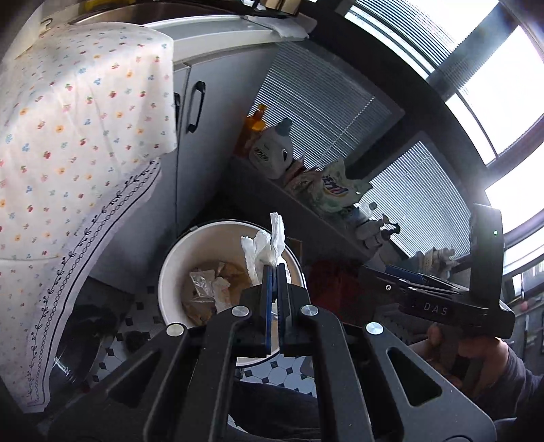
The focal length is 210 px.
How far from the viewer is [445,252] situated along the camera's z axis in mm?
712

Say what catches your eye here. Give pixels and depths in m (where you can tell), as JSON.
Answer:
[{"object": "crumpled white tissue", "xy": [264, 251], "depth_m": 0.133}, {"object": "flower-dotted cloth", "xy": [68, 136]}]

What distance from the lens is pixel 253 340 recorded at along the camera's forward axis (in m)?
0.066

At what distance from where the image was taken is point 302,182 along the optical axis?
80.7cm

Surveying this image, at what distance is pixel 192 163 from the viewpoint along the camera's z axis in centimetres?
52.8

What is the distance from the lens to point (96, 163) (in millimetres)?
171

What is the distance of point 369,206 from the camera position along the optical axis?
80.1cm

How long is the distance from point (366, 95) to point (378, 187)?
381 mm

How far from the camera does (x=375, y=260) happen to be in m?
0.912

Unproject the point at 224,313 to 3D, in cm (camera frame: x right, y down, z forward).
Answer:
(-1.9, 3.8, 7.6)

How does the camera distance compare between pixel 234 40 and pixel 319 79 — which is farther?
pixel 319 79

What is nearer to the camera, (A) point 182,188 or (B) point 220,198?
(A) point 182,188

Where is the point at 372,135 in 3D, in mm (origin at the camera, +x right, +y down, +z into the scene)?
(356, -292, 639)

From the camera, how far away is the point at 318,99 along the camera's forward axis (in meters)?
0.638

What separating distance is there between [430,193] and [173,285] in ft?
2.989

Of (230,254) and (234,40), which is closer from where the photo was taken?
(234,40)

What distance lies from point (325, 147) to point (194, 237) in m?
0.637

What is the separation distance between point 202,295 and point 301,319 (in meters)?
0.427
